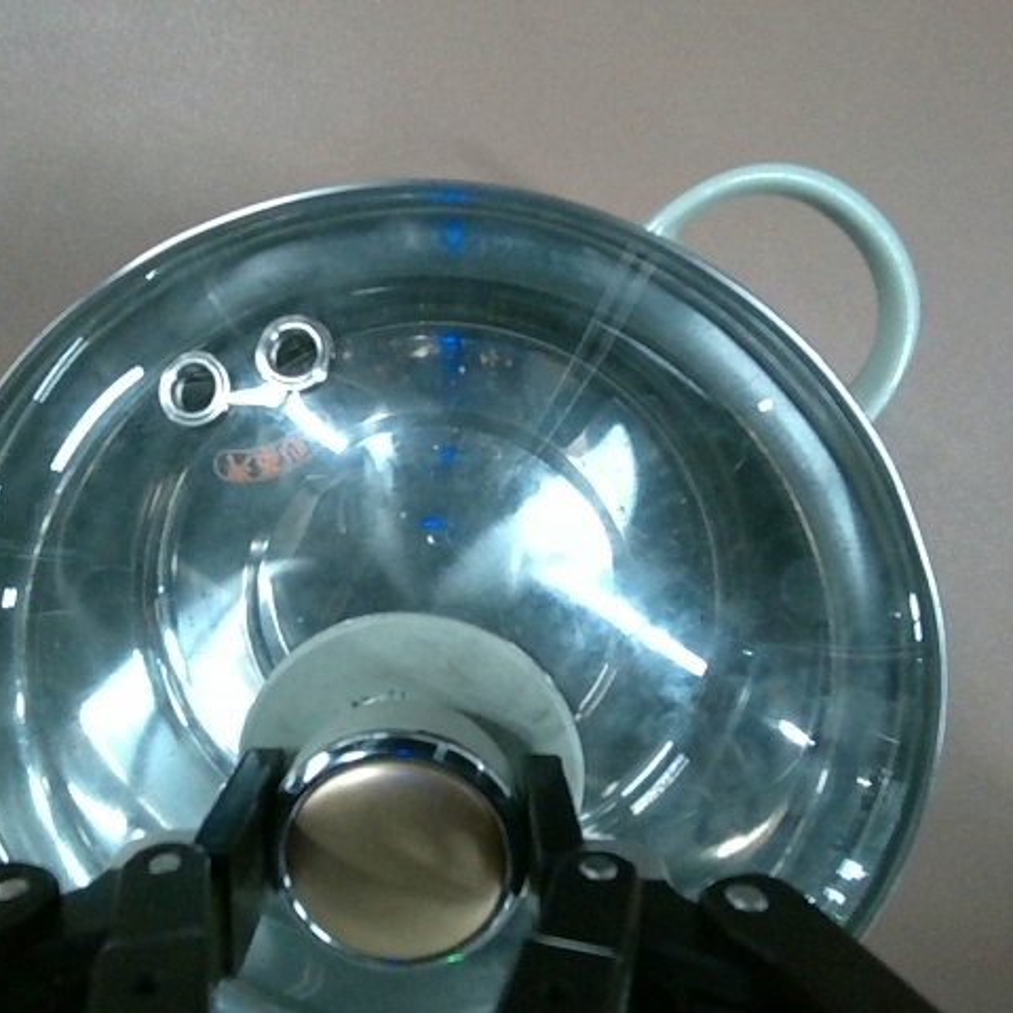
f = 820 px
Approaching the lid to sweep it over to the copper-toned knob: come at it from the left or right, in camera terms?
right
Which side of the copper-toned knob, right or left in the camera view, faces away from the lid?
left
